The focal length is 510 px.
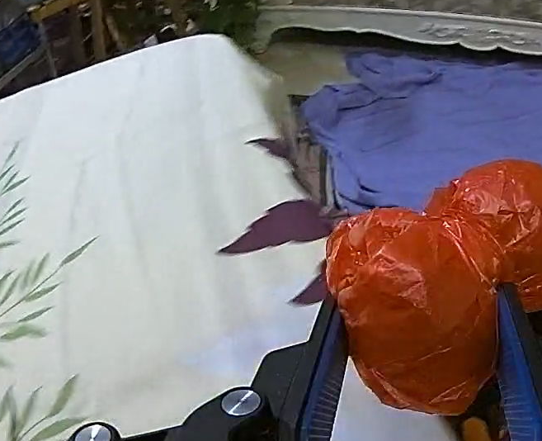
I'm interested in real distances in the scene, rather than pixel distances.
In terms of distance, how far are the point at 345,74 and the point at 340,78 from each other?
1.22 inches

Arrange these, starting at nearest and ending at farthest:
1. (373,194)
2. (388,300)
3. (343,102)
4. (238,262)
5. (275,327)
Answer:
(388,300) → (275,327) → (238,262) → (373,194) → (343,102)

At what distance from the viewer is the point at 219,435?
7.4cm

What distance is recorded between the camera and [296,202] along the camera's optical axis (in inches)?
9.26

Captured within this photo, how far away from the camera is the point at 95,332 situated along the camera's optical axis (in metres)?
0.203

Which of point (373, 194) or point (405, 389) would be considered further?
point (373, 194)

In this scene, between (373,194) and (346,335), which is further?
(373,194)

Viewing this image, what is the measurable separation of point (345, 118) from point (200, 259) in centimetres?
121.0

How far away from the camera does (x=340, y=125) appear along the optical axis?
135.0 cm

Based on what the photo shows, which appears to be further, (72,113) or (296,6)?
(296,6)

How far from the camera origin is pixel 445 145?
1215 millimetres

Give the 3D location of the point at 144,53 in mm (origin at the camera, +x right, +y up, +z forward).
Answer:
(-113, 135, 405)

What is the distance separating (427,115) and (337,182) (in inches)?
14.46

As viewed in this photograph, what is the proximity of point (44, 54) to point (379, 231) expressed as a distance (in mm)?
1696

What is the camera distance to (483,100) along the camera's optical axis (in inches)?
52.26

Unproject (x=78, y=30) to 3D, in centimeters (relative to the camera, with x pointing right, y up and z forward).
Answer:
(-63.2, 55.3, 142.6)

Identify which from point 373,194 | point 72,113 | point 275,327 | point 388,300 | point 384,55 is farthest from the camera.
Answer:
point 384,55

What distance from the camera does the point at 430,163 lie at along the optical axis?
117.1 centimetres

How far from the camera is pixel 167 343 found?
0.192 metres

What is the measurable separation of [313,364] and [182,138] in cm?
22.5

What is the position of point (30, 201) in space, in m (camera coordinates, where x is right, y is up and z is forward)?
(-0.147, 0.008, 0.280)

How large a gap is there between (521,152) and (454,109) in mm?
257

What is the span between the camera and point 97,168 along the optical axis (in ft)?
0.947
